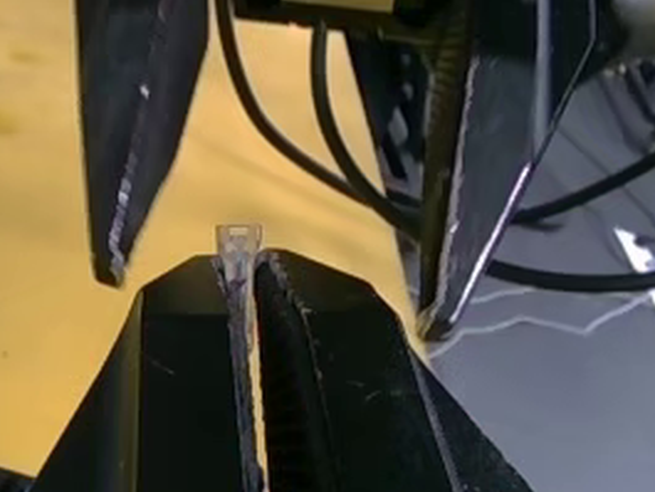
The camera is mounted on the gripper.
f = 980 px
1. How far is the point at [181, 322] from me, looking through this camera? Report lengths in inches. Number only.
3.1
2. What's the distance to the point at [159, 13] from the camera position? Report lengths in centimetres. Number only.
12.8
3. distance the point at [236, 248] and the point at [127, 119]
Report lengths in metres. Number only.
0.032
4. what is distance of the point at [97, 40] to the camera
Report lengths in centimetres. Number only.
12.5
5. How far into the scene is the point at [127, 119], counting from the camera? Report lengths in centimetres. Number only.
11.9
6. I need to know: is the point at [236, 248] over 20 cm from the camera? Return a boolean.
False
